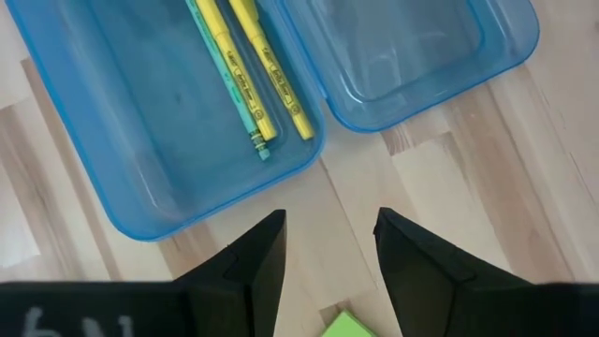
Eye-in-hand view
how far away is the point at 179,267 from the camera in this shot
In cm, please. Leave out the unit.
21.8
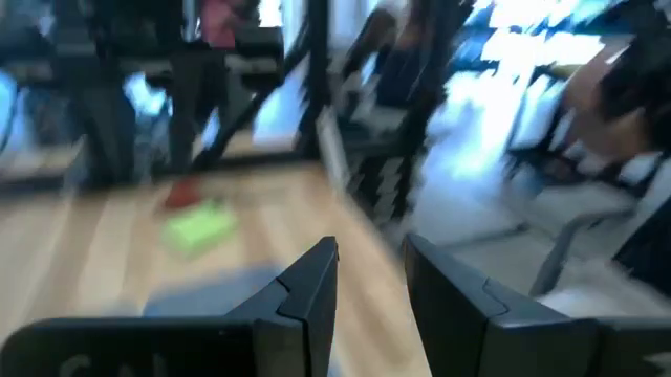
how far away is the point at 168,207 from the camera in this shot
In cm, please. Leave out the unit.
53.2
